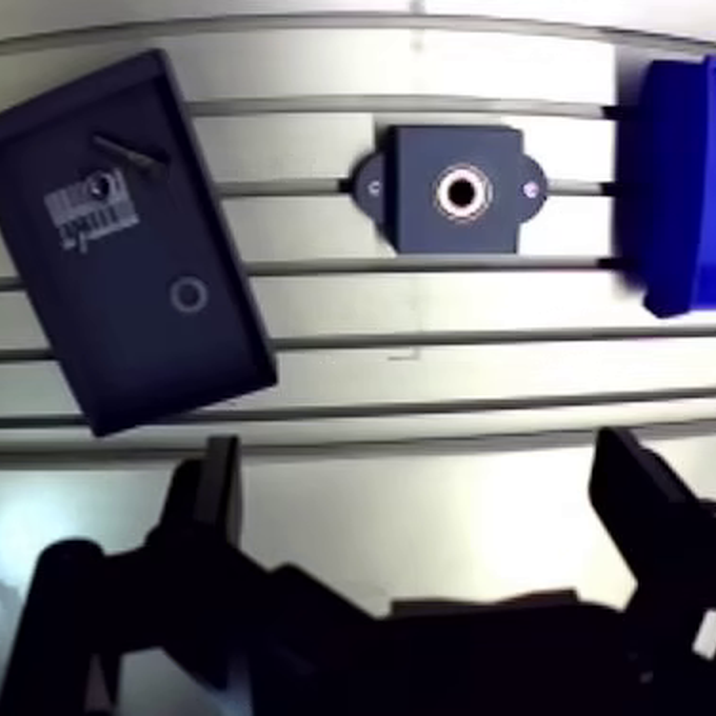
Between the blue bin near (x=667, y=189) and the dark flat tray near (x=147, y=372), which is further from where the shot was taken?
The dark flat tray.
